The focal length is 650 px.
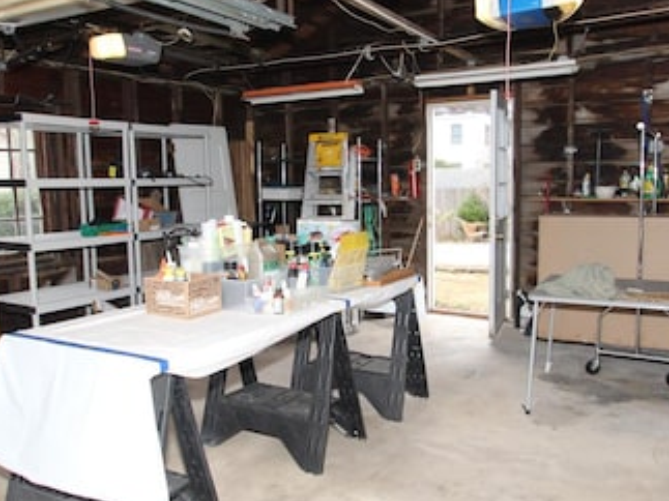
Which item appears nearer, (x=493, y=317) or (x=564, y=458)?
(x=564, y=458)

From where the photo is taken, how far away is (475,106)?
21.8 ft

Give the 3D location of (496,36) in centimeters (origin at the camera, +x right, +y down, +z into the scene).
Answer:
(144, -190, 574)

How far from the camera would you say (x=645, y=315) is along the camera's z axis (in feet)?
17.1

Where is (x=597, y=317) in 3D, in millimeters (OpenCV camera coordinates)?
(2233, 574, 5401)

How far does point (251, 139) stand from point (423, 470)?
522 cm

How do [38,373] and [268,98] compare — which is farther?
[268,98]

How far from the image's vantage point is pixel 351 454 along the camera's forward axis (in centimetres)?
347

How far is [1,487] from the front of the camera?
10.4ft

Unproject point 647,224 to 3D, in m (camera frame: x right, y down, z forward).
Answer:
(2.58, -0.21, 5.25)

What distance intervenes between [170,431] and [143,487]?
1.74 m

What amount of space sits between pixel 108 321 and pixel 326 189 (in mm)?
4124

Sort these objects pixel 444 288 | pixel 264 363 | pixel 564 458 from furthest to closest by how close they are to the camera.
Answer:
pixel 444 288
pixel 264 363
pixel 564 458

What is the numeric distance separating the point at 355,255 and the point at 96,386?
179cm

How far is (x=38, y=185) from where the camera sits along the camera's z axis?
5.00 m

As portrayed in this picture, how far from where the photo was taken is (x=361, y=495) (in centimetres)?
300

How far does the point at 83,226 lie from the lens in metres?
5.42

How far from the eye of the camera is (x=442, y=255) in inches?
396

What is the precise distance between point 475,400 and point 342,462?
129 centimetres

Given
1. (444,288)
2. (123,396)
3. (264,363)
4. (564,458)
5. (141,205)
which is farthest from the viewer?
(444,288)

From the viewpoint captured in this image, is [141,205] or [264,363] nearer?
[264,363]

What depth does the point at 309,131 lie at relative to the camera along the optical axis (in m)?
7.34

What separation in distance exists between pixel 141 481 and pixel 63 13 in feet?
9.32
